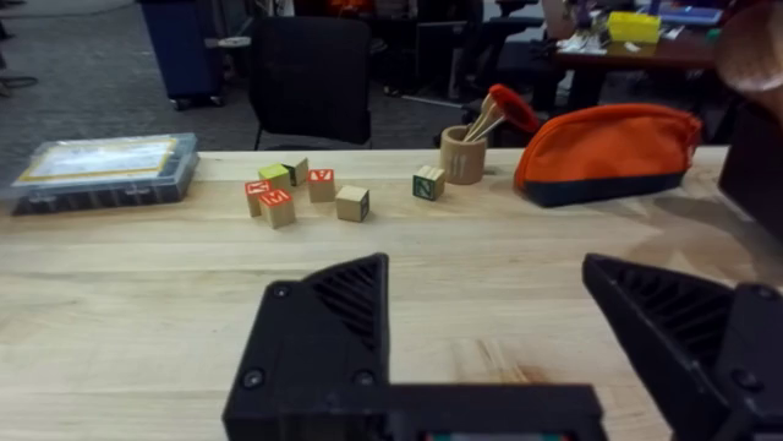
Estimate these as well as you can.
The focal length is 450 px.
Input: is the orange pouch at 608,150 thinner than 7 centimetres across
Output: No.
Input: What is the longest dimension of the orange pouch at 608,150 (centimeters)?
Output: About 23.4 centimetres.
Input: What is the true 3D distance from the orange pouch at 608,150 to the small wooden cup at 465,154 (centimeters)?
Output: About 16.9 centimetres.
